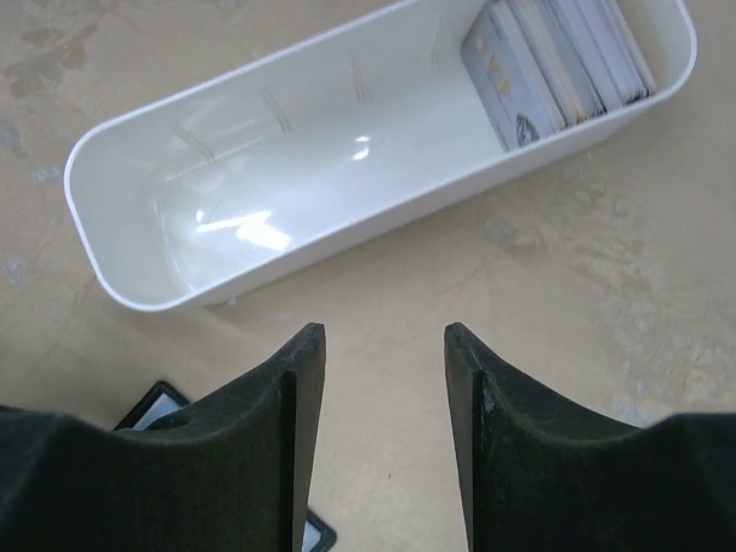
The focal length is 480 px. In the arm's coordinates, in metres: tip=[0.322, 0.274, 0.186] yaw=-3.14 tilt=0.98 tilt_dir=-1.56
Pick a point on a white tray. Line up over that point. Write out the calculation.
White tray: at (138, 245)
Going straight down, the gripper lands at: (388, 326)
Offset right in the picture ≈ -0.158 m
Offset up in the picture ≈ 0.051 m
Picture right, in the arm's axes = (cos(yaw), sin(yaw)) = (cos(-3.14), sin(-3.14)) = (-1.000, -0.002)
Picture up, in the arm's axes = (-sin(yaw), cos(yaw)) = (0.002, -1.000)
Move = offset right · picture right + offset up · picture up = -0.158 · (-1.000, -0.002) + 0.051 · (0.002, -1.000) = (0.158, -0.051) m
Target = tip + move = (0.322, 0.274) + (0.158, -0.051) = (0.480, 0.223) m
Distance to move = √(0.158² + (-0.051)²) = 0.166 m
Lined up to begin with (within 0.02 m)? 0.166 ≥ 0.02, so no
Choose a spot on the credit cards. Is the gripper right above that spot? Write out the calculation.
Credit cards: at (557, 51)
Going straight down, the gripper lands at: (388, 326)
Offset right in the picture ≈ 0.098 m
Offset up in the picture ≈ 0.159 m
Picture right, in the arm's axes = (cos(yaw), sin(yaw)) = (cos(-3.14), sin(-3.14)) = (-1.000, -0.002)
Picture up, in the arm's axes = (-sin(yaw), cos(yaw)) = (0.002, -1.000)
Move = offset right · picture right + offset up · picture up = 0.098 · (-1.000, -0.002) + 0.159 · (0.002, -1.000) = (-0.098, -0.159) m
Target = tip + move = (0.322, 0.274) + (-0.098, -0.159) = (0.224, 0.115) m
Distance to move = √((-0.098)² + (-0.159)²) = 0.187 m
Lined up (within 0.02 m)? 0.187 ≥ 0.02, so no
